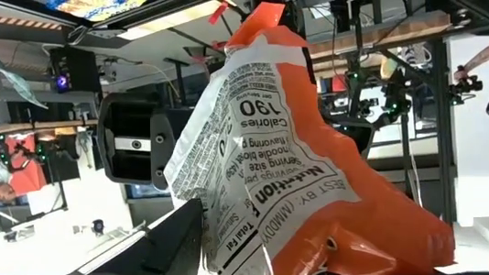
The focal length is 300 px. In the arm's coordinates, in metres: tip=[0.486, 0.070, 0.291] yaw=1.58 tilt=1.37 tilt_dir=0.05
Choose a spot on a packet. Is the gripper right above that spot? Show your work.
Packet: at (298, 184)
Where the gripper would land: (228, 91)
Error right in the picture ~ 0.012 m
Error up in the picture ~ 0.027 m (measured in the arm's xy plane; from this camera angle, the point appears below the landing spot)
Picture right, in the arm's axes = (cos(yaw), sin(yaw)) = (cos(1.58), sin(1.58)) = (-0.009, 1.000)
Picture up, in the arm's axes = (-sin(yaw), cos(yaw)) = (-1.000, -0.009)
Move = error right * picture right + error up * picture up = 0.012 * (-0.009, 1.000) + 0.027 * (-1.000, -0.009) = (-0.027, 0.012) m
Goal = tip + move = (0.486, 0.070) + (-0.027, 0.012) = (0.459, 0.082) m
Distance to move = sqrt((-0.027)**2 + 0.012**2) = 0.030 m
Lined up (within 0.02 m)? 0.030 >= 0.02, so no
